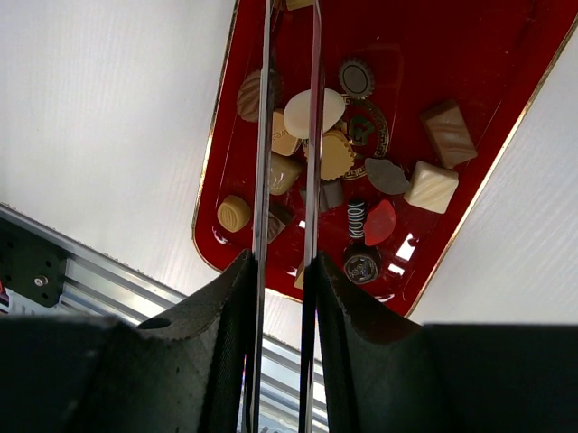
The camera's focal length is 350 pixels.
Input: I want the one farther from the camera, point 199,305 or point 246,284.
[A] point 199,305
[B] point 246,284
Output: B
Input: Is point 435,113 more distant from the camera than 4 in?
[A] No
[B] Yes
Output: B
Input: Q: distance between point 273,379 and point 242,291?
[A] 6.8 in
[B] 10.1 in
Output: B
